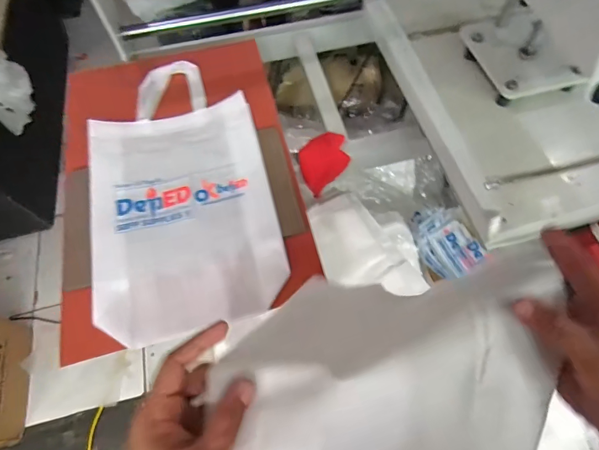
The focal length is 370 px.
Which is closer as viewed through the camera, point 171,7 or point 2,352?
point 2,352

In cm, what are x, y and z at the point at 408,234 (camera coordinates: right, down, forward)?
(29.6, 2.6, 98.5)

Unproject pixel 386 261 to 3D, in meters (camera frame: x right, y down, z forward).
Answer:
(0.199, 0.082, 0.827)

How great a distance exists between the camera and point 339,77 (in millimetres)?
1595

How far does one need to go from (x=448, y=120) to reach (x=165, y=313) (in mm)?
569

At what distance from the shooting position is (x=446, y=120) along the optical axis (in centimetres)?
64.4

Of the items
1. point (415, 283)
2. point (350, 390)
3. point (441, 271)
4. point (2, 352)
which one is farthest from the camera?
point (2, 352)

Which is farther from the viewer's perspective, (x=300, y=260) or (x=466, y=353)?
(x=300, y=260)

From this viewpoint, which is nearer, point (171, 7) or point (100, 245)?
point (100, 245)

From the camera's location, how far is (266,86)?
77.5 cm

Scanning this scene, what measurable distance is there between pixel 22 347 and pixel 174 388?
1.435 metres

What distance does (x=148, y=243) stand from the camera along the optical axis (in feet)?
1.981

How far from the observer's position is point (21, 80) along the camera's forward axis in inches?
55.80

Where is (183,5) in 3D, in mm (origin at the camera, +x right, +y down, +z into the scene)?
(-508, -966, 1632)

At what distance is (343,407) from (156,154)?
57.8 cm

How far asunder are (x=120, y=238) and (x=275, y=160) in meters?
0.289

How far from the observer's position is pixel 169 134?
70.2cm

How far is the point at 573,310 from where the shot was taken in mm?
287

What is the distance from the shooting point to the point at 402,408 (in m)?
0.276

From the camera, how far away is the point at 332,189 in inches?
37.25

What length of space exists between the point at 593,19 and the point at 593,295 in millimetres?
373

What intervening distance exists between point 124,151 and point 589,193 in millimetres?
792

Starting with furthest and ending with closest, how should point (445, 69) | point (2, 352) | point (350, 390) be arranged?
point (2, 352), point (445, 69), point (350, 390)
